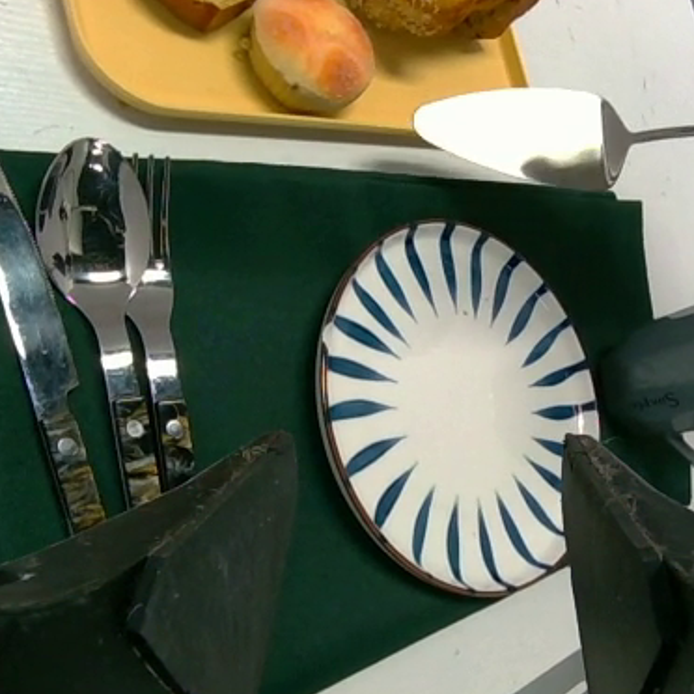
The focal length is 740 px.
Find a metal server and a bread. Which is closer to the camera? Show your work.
Metal server: at (523, 131), depth ≈ 39.3 cm
Bread: at (314, 43), depth ≈ 35.4 cm
Compare the depths: 35.4 < 39.3
Answer: bread
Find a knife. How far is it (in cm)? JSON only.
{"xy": [13, 308], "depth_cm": 25.8}
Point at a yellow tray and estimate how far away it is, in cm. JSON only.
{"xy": [176, 88], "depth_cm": 33.5}
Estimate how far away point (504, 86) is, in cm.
51.2
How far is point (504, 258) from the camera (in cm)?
44.0
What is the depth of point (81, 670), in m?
0.064
